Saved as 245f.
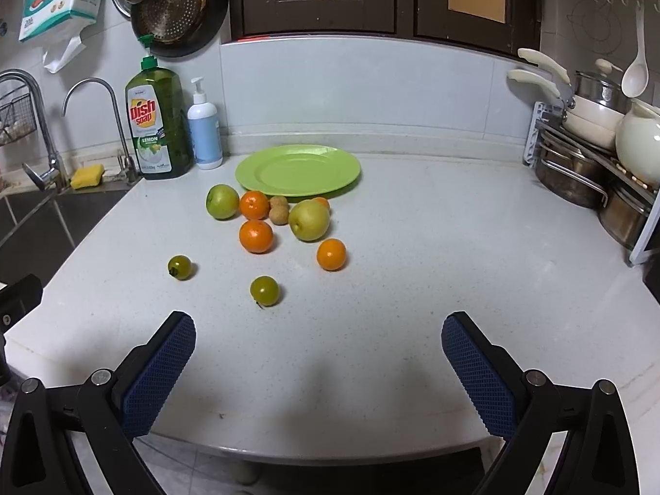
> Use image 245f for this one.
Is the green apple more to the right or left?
left
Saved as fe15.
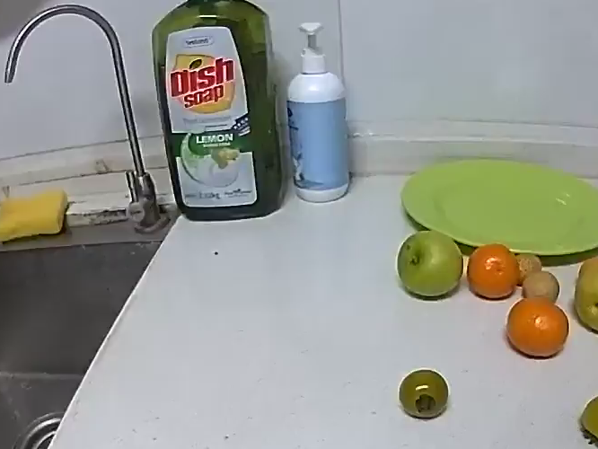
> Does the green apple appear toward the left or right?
right
